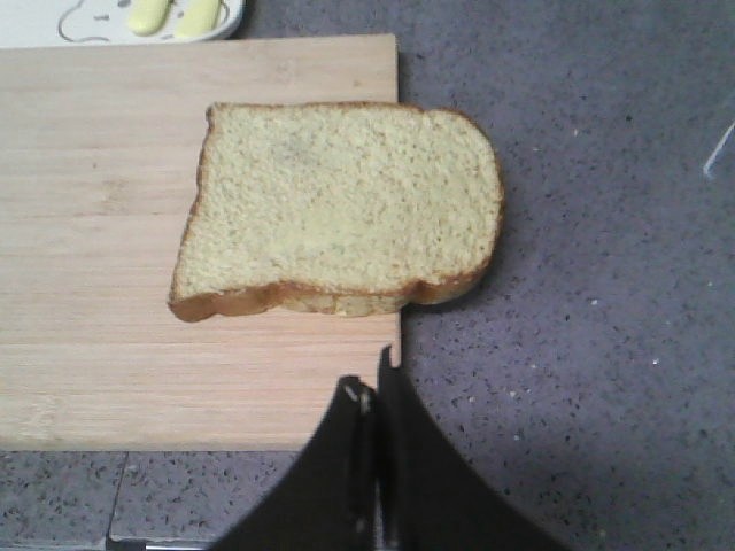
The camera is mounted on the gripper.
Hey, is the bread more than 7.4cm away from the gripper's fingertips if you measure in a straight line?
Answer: yep
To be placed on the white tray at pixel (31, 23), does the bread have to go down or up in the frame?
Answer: up
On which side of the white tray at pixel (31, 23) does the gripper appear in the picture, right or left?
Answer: right
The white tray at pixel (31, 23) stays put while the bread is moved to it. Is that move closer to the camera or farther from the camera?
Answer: farther
